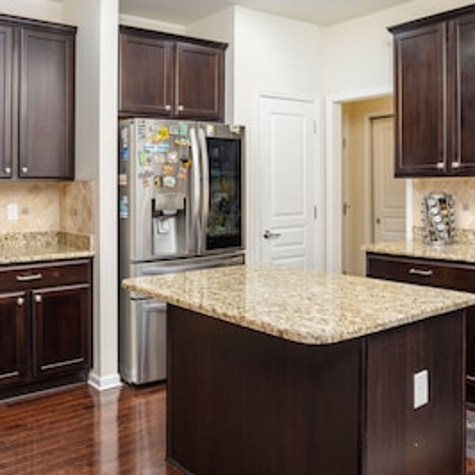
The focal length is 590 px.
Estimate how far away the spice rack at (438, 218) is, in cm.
425.0
